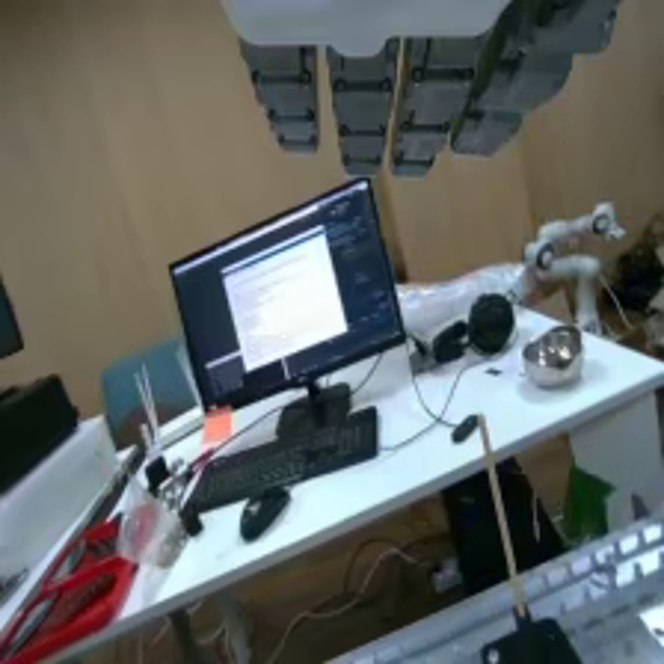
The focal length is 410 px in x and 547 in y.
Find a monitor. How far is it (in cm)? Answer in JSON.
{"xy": [291, 303], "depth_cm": 103.3}
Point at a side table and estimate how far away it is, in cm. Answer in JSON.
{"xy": [431, 446], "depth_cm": 77.0}
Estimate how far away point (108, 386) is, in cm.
265.6
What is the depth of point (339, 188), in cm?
100.5
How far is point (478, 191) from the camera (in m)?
2.548
